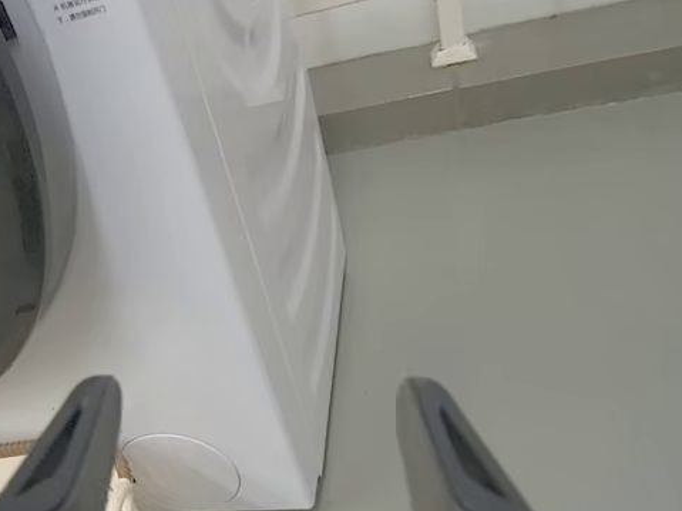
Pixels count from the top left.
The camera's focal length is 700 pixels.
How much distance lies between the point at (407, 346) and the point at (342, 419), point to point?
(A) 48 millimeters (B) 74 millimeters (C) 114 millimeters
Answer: (C)
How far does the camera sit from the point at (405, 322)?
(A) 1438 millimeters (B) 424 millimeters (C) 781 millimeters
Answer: (C)
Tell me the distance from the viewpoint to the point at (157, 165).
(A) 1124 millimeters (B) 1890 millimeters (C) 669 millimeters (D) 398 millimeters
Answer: (D)
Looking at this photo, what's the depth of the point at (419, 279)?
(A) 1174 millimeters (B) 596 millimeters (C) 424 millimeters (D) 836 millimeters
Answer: (D)
